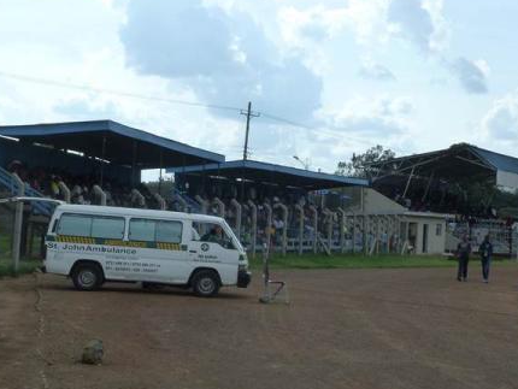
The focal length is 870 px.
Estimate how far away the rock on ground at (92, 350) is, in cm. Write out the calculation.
Edge pixels: (94, 339), (94, 365)
Physical size: about 32.4 cm
Size in pixels = 365 - 339 = 26 px
Depth = focal length * physical size / size in pixels = 870 * 32.4 / 26 = 1084.2 cm
